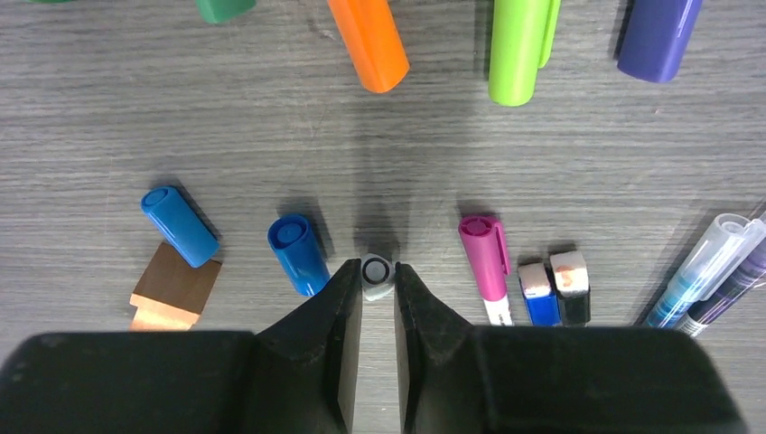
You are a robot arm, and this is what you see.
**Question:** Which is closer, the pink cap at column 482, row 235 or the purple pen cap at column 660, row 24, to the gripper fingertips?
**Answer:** The pink cap.

